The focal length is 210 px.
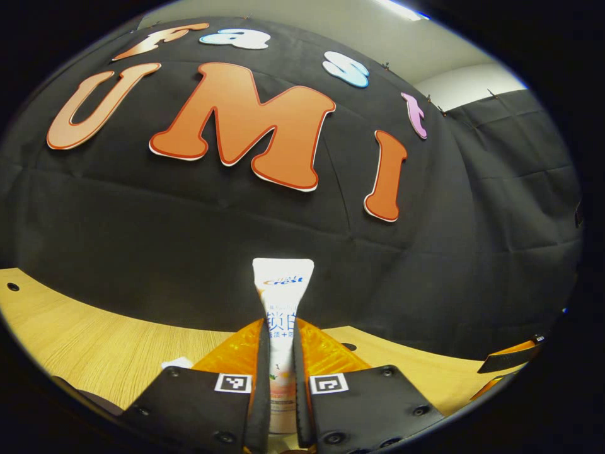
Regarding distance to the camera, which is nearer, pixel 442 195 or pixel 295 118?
pixel 295 118

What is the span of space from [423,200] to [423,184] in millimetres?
78

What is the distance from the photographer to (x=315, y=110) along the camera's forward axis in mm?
433

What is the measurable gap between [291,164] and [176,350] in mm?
483

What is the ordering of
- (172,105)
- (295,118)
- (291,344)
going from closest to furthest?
(291,344)
(172,105)
(295,118)

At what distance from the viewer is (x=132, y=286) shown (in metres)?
0.269

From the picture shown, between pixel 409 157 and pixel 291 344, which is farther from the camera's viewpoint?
pixel 409 157

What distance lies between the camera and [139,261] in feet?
0.912

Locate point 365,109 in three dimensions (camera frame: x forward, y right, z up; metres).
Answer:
(0.530, 0.217, 0.432)

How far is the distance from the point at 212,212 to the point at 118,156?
241 mm

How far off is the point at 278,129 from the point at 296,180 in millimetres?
136

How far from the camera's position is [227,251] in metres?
0.367

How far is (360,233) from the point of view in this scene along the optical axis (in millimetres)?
528

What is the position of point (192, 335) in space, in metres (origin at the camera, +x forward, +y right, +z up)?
(0.316, -0.222, -0.256)

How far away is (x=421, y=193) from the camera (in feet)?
2.280

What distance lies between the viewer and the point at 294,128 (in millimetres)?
410

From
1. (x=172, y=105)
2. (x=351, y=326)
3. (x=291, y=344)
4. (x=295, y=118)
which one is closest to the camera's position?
(x=291, y=344)

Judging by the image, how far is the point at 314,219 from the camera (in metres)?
0.453

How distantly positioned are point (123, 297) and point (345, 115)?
0.741m

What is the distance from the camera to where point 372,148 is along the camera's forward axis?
544 mm

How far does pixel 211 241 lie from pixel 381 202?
1.545ft

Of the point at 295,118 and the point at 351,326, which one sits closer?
the point at 295,118

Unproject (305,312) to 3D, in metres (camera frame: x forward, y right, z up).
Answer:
(0.464, 0.013, -0.242)
